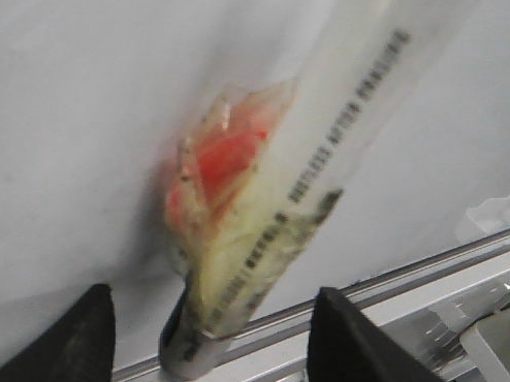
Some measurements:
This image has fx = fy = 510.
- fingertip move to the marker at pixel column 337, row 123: 1.7 cm to the right, 5.4 cm up, 3.0 cm back
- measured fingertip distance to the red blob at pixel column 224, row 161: 4.5 cm
